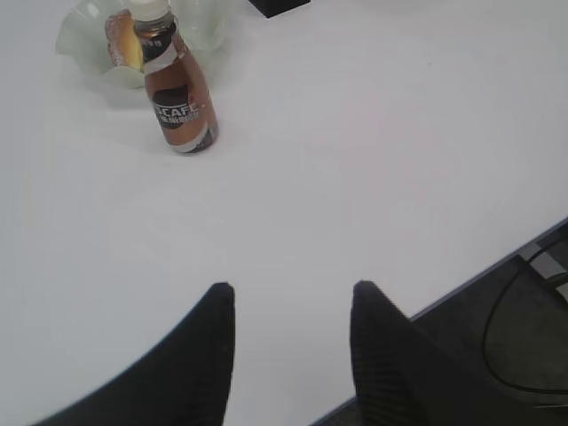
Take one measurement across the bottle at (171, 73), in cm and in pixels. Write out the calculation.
Actual size ≈ 5.0 cm
Opposite edges: (145, 81), (198, 65)
Size in the image = √((198 - 145)² + (81 - 65)²) = 55 px
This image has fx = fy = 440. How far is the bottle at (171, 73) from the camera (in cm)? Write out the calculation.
Depth = focal length × actual size / size in the image = 440 × 5.0 / 55 = 40.0 cm
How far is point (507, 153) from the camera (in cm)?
43.9
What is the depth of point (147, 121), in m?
0.505
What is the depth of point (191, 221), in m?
0.418
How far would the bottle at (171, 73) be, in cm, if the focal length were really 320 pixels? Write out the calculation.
Depth = focal length × actual size / size in the image = 320 × 5.0 / 55 = 29.1 cm
